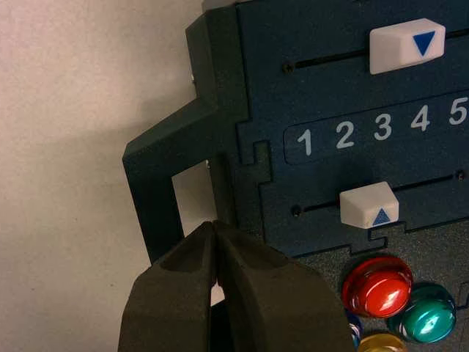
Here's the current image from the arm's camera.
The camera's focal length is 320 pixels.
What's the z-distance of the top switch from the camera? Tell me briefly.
From the viewpoint of this photo, the top switch is 0.087 m away.

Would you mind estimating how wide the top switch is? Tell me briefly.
The top switch has a width of 0.012 m.

